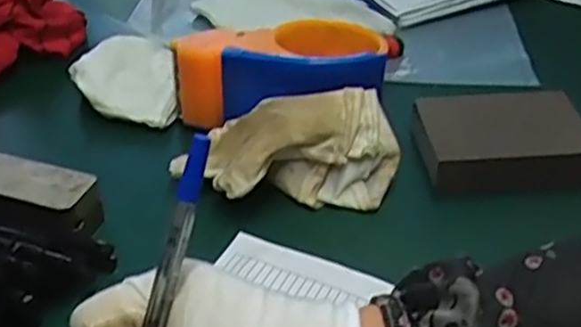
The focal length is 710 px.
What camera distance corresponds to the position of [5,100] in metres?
0.572

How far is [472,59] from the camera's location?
0.566m

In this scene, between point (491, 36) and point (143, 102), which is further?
point (491, 36)

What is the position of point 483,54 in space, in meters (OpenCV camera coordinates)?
(0.154, -0.087, 0.573)

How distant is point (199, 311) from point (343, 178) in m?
0.174

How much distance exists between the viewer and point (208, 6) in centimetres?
62.3

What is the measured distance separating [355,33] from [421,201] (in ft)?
0.455

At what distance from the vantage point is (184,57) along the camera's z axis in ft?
1.477

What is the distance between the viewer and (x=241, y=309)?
264 millimetres

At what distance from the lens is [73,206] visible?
373 millimetres

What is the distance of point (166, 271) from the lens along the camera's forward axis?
0.257 meters

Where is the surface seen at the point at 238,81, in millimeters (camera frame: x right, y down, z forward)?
(-33, -52, 446)

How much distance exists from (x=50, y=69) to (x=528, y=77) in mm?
371

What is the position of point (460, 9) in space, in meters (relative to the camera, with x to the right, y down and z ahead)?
(0.150, -0.137, 0.633)

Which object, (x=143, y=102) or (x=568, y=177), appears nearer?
(x=568, y=177)

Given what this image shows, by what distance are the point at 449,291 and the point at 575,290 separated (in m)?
0.050

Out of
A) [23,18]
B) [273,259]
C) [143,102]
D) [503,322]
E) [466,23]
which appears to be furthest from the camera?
[466,23]

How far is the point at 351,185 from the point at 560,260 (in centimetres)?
14.9

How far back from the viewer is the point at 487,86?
528 millimetres

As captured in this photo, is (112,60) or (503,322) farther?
(112,60)

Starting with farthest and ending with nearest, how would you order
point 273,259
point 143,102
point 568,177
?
point 143,102 > point 568,177 > point 273,259

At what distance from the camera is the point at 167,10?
0.666 m

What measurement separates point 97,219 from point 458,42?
339mm
